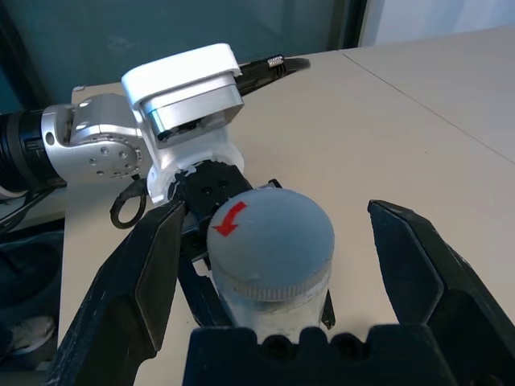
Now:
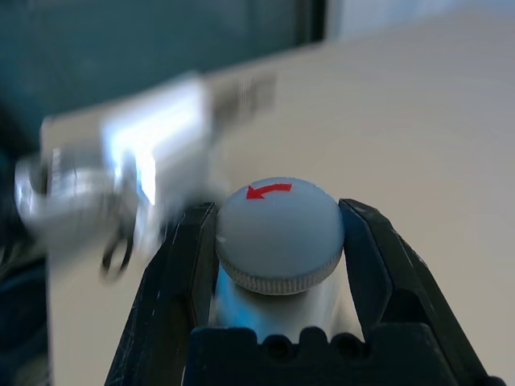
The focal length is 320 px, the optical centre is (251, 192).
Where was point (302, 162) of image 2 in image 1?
[318, 157]
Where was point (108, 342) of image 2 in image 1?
hidden
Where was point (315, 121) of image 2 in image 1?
[336, 120]
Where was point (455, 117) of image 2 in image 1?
[478, 133]
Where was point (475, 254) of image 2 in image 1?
[479, 266]
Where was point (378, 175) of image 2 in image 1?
[392, 178]
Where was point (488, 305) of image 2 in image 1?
hidden
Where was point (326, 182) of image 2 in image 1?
[339, 178]
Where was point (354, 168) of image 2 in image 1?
[369, 168]
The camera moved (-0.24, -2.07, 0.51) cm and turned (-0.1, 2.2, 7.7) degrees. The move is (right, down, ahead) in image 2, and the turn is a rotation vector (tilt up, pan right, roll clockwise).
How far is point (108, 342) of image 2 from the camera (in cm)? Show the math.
Same point in image 1: hidden, so can't triangulate
Depth by eye ≈ 28.9 cm
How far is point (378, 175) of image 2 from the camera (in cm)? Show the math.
Same point in image 1: (392, 178)
Lens distortion: small
With the camera's turn undone = (392, 178) rotated by (0.1, -2.2, -7.7) degrees = (375, 160)
Parallax in y = 160 − 175 = -15 px
Pixels from centre = 160 − 192 = -32 px
Depth = (focal length × move down − pixels from centre × move ahead) / parallax = (320 × (-2.07) − (-32) × 0.51) / (-15) = (-662.4 − (-16.32)) / (-15) = -646.08 / (-15) = 43.1 cm
